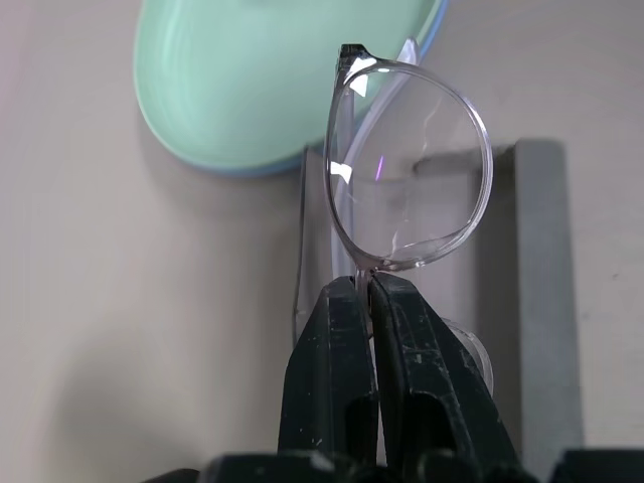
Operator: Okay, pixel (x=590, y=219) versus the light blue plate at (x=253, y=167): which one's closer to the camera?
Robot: Pixel (x=590, y=219).
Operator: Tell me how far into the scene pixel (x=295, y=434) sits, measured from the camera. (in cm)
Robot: Looks like 5.9cm.
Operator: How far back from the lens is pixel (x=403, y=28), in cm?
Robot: It's roughly 19.9cm from the lens.
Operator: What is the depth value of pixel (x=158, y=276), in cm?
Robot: I'd estimate 25.5cm.
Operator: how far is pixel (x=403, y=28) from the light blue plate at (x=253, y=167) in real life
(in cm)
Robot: roughly 10.6cm
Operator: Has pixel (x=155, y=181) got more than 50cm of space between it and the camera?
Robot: no
